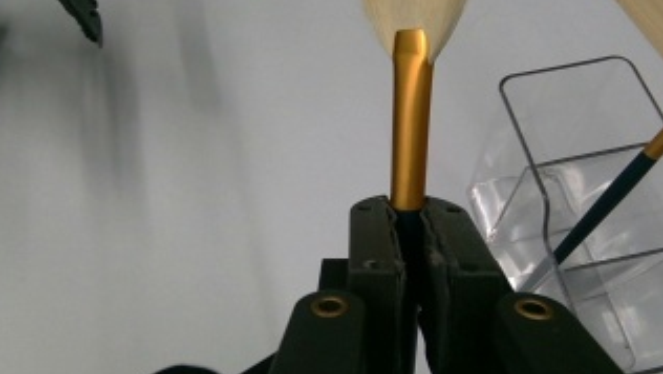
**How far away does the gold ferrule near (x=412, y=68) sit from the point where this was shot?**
About 9.0 cm

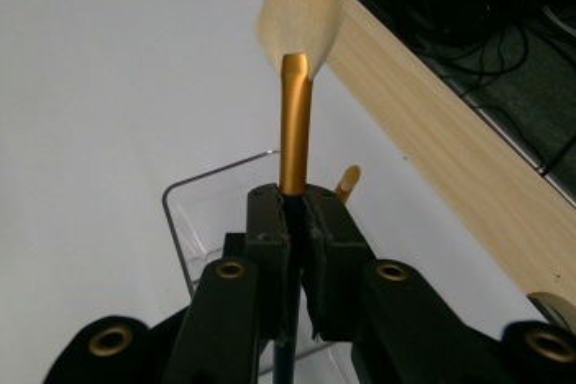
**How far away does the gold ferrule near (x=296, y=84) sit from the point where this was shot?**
About 9.0 cm

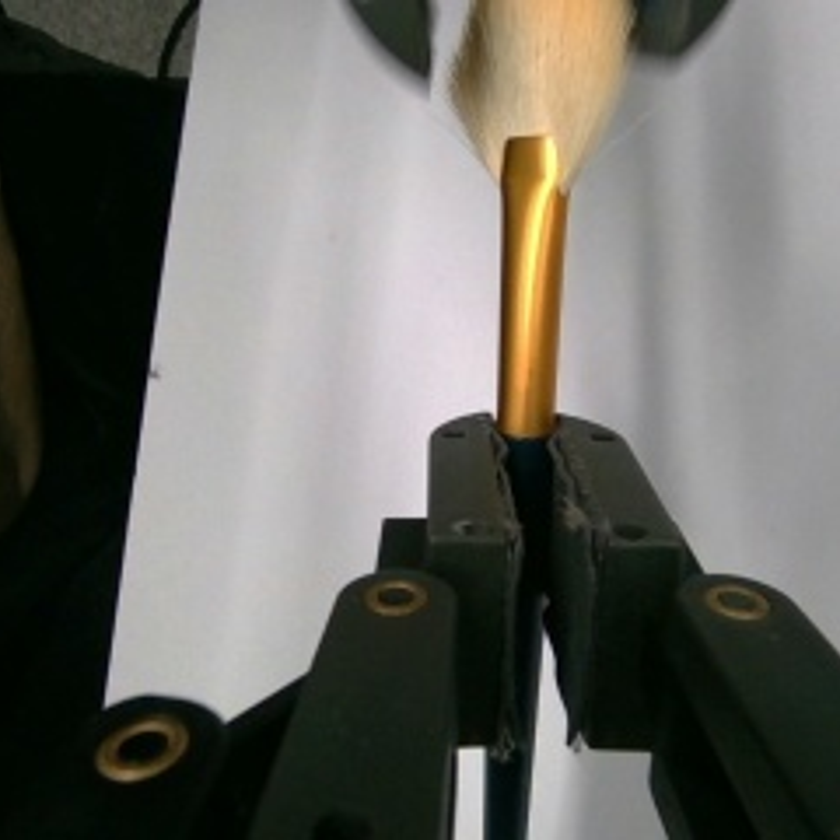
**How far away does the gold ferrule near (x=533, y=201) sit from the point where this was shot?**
About 8.8 cm

